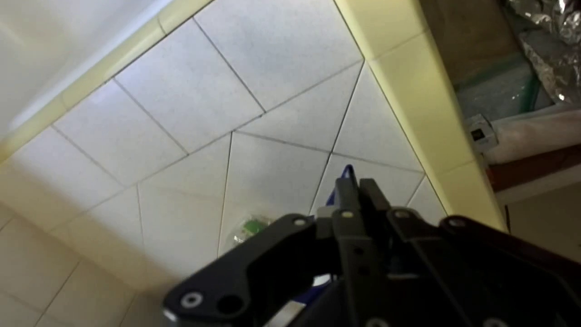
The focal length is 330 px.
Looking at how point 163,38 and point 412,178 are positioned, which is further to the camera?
point 412,178

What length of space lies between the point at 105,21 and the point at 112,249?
337mm

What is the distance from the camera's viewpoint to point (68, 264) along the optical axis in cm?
51.4

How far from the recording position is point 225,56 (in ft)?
0.979

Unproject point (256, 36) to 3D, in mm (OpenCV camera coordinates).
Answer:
(-32, -110, 285)

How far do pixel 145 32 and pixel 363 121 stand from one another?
8.51 inches

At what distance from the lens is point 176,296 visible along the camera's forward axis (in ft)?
0.280

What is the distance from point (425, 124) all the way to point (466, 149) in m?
0.054

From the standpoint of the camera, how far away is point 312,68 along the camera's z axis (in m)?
0.297

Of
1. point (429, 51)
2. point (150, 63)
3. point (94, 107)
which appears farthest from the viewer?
point (94, 107)

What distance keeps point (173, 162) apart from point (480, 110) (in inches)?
17.93

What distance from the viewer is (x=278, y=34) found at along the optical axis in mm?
282

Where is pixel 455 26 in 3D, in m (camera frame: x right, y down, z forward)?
(0.214, -0.183, 0.440)

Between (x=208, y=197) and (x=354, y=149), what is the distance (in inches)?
7.35

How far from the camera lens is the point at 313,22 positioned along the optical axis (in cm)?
27.3

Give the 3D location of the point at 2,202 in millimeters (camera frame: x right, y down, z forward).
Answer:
(-400, 51, 459)

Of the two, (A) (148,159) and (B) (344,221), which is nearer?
(B) (344,221)

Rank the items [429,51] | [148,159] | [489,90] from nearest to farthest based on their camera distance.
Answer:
1. [429,51]
2. [148,159]
3. [489,90]

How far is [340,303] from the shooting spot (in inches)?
3.31

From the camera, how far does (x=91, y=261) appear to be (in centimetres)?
53.1

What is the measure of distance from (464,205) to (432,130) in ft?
0.377

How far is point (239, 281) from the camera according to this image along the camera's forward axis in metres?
0.091
